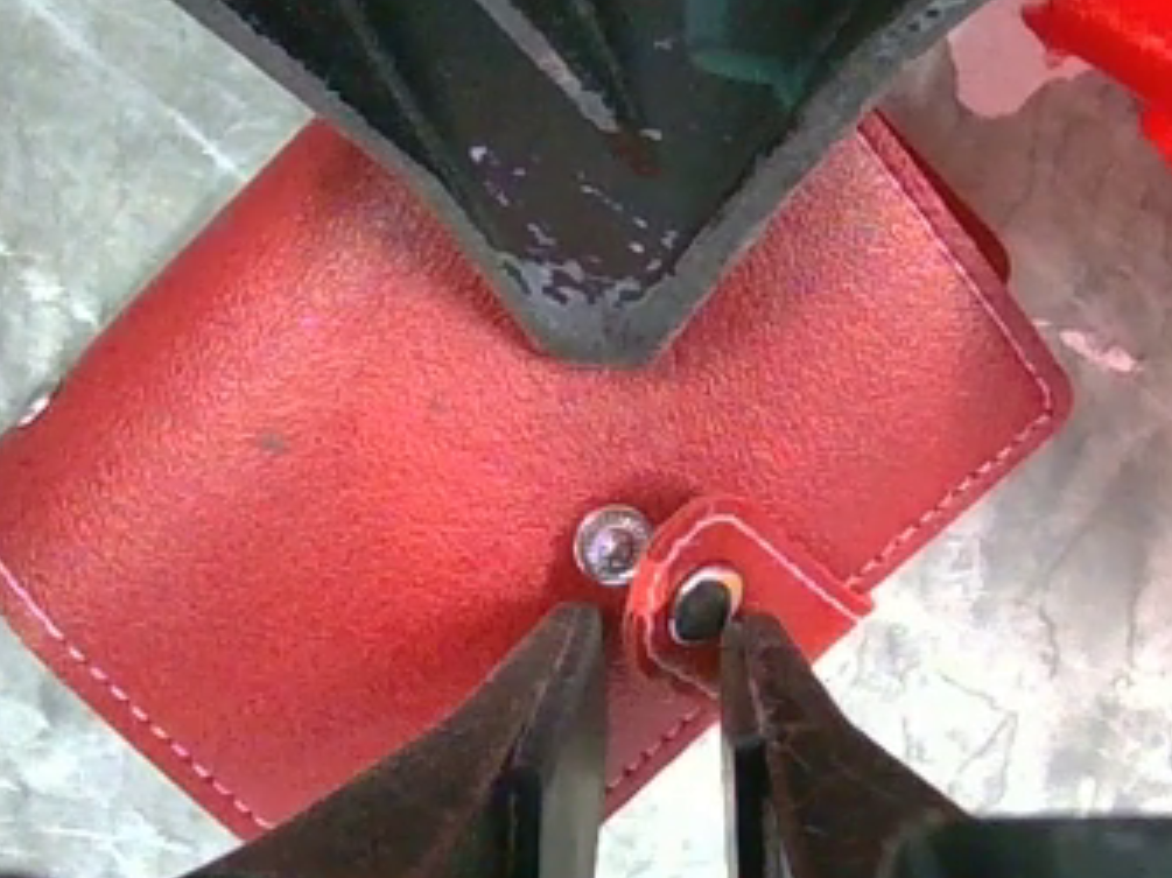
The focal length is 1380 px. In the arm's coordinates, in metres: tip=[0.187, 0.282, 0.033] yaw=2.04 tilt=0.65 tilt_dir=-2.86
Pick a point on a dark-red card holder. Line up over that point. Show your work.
Dark-red card holder: pixel (271, 543)
Going straight down, the gripper lands at: (687, 621)
Error right in the image: about -0.044 m
Error up in the image: about 0.009 m
Image right, in the arm's axes = (cos(yaw), sin(yaw)) = (cos(2.04), sin(2.04)) = (-0.452, 0.892)
Image up, in the arm's axes = (-sin(yaw), cos(yaw)) = (-0.892, -0.452)
Move = error right * image right + error up * image up = -0.044 * (-0.452, 0.892) + 0.009 * (-0.892, -0.452) = (0.012, -0.043) m
New position = tip + move = (0.187, 0.282) + (0.012, -0.043) = (0.199, 0.239) m
Length of the move = sqrt(0.012^2 + (-0.043)^2) = 0.045 m
Lined up already (within 0.02 m)? 0.045 >= 0.02, so no
